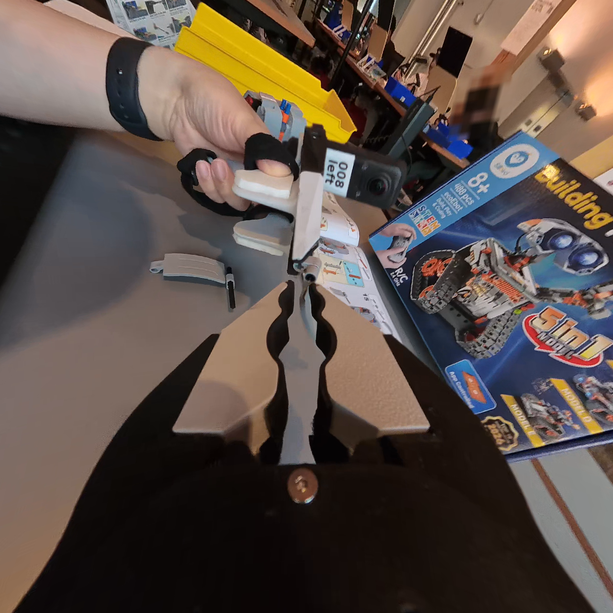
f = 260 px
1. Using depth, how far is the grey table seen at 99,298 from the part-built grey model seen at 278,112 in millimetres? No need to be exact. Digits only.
246
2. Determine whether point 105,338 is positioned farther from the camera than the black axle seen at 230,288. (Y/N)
N
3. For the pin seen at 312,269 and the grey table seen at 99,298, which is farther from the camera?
grey table
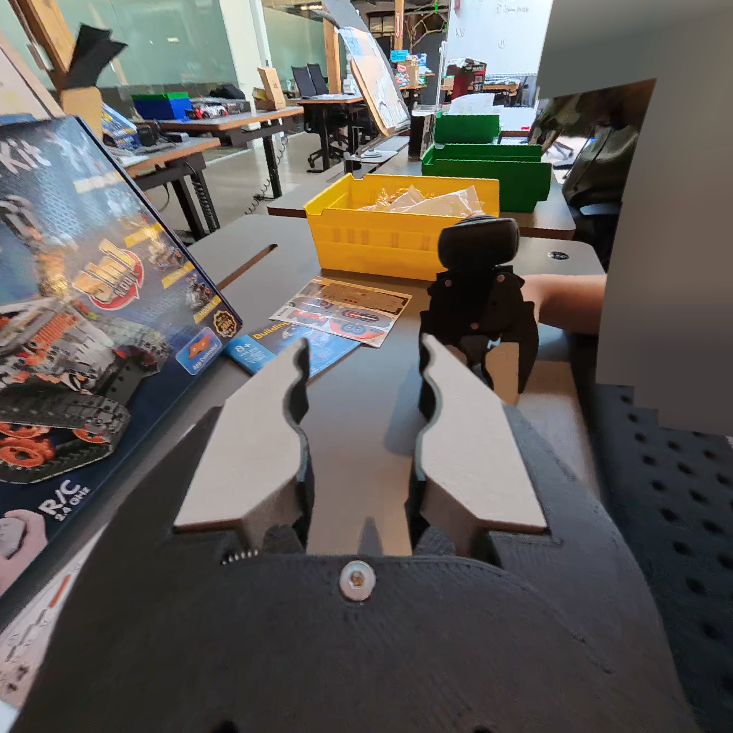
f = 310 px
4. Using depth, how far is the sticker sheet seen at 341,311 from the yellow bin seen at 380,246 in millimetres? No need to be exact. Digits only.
127
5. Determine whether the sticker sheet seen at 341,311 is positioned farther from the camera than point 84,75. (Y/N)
N
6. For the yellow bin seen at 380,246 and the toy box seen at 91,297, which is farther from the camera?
yellow bin
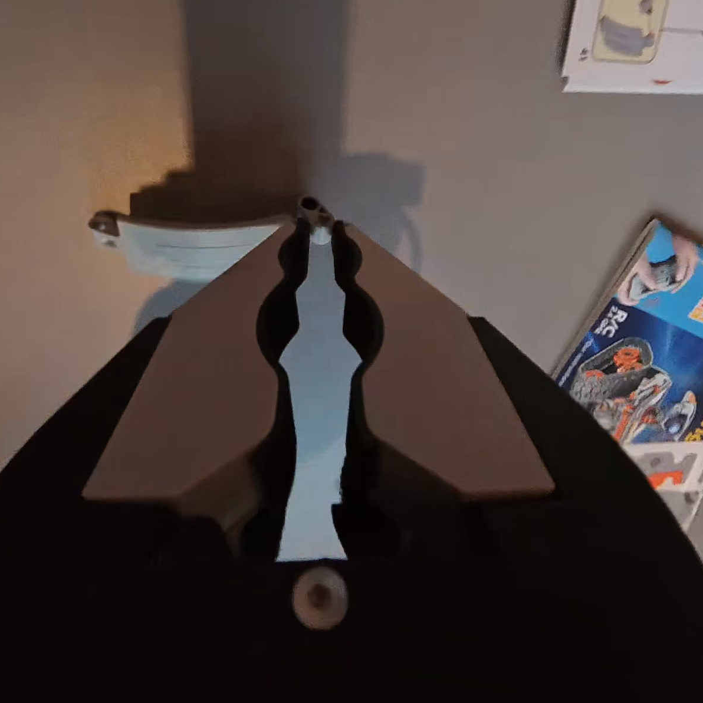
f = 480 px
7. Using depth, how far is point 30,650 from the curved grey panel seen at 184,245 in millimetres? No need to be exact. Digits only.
111
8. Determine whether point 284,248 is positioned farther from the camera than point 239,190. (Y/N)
N
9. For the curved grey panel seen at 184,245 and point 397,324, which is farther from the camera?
curved grey panel seen at 184,245
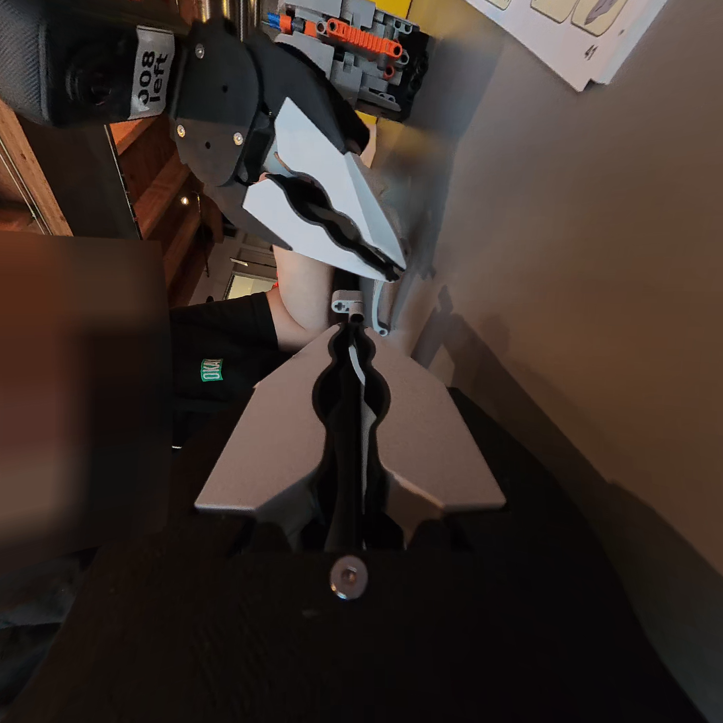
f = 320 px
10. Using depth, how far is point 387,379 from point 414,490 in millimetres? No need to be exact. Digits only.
38
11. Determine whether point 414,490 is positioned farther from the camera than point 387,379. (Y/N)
N
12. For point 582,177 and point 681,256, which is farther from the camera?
point 582,177
